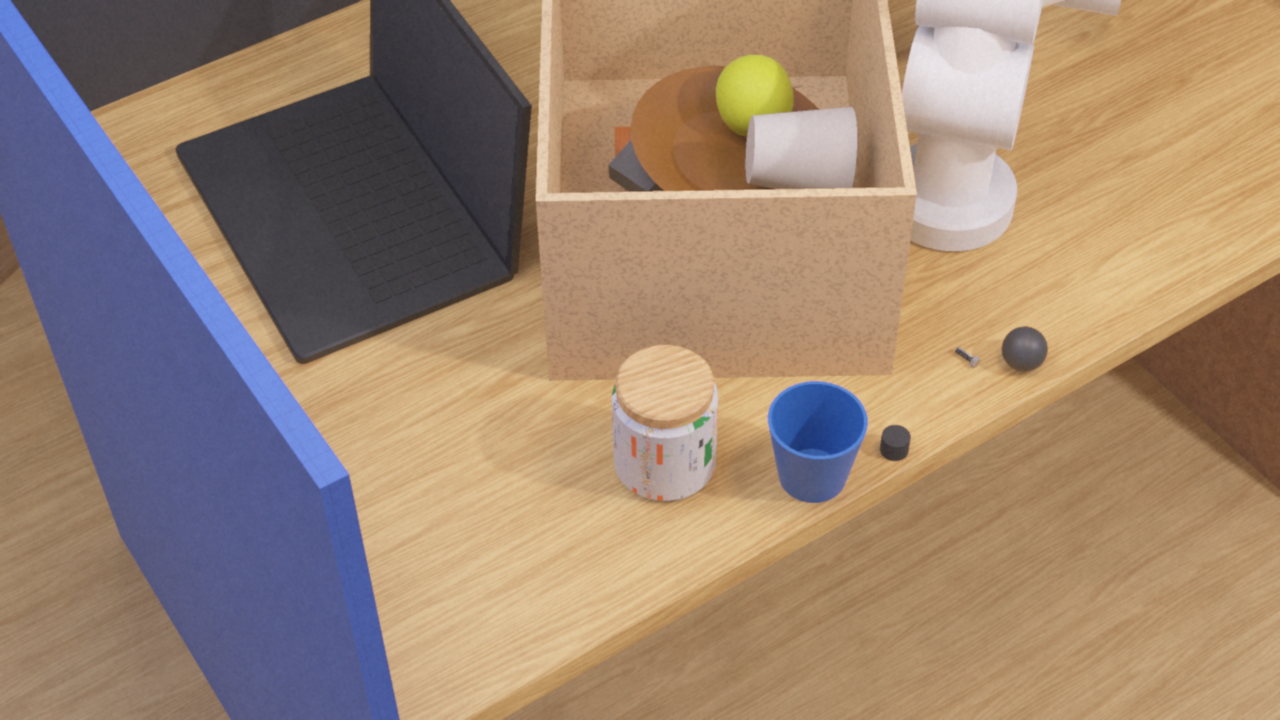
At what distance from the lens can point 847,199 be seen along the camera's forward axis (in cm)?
151.9

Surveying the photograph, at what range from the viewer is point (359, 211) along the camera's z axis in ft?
5.918

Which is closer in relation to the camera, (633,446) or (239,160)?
(633,446)

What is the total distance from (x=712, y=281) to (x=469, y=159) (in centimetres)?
29.7

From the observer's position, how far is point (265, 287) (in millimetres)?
1743

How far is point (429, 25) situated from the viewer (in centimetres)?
174.8

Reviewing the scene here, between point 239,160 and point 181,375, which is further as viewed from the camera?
point 239,160

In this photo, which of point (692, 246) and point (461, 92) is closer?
point (692, 246)

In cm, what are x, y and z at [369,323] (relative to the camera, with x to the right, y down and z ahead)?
(-24.1, -3.2, 171.3)

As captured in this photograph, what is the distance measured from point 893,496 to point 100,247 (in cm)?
121.2

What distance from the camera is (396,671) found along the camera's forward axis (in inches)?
58.78

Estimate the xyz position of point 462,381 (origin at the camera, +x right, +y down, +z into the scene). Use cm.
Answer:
(-15.5, 1.9, 168.4)

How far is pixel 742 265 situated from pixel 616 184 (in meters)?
0.298

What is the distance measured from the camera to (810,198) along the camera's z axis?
1518mm

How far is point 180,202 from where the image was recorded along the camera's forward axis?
183.3 centimetres

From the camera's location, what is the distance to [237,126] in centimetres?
188.4

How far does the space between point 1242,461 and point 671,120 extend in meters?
1.056
